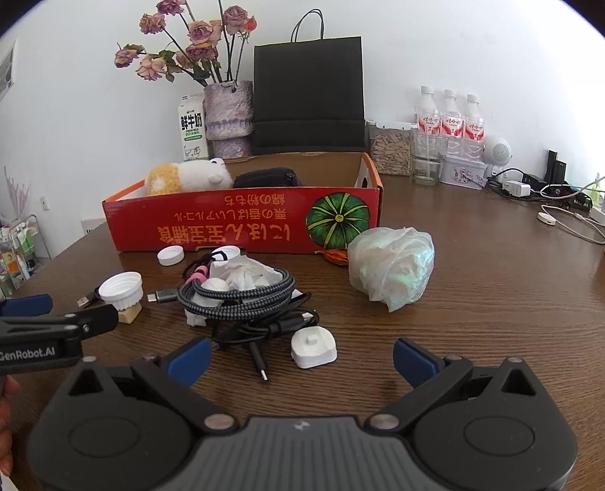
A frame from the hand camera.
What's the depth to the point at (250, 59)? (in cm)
57.9 cm.
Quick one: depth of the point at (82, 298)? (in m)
I'd estimate 0.223 m.
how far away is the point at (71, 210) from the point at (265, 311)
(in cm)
It's about 142.0 cm.
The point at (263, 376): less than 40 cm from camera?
Yes
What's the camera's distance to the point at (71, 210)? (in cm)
Roughly 100.2 cm.
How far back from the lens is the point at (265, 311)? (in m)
It's about 0.176 m away.
